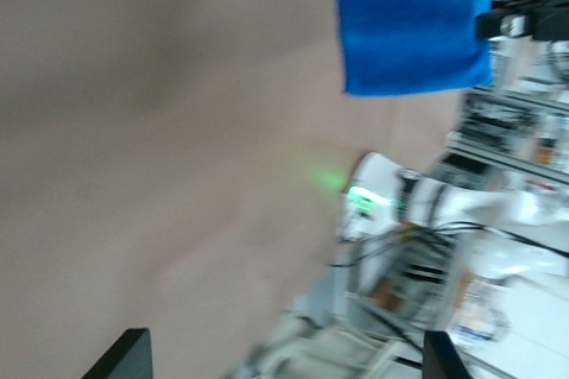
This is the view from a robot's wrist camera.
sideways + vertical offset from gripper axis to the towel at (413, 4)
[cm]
Go 10.3 cm to the right and 20.9 cm up.
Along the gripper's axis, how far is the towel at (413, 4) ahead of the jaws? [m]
0.292 m or so.
